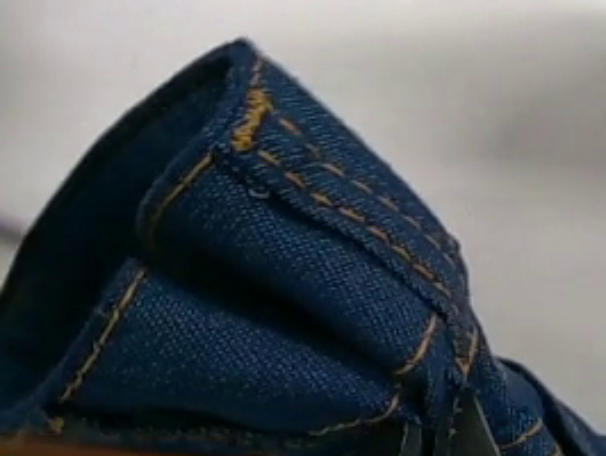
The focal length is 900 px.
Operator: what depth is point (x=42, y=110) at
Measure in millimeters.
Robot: About 521 mm.
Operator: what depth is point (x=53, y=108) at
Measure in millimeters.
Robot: 522 mm, roughly.
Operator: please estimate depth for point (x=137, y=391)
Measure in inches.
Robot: 5 in, roughly.
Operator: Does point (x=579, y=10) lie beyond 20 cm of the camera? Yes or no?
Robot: yes
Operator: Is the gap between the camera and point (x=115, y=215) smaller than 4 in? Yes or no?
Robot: no
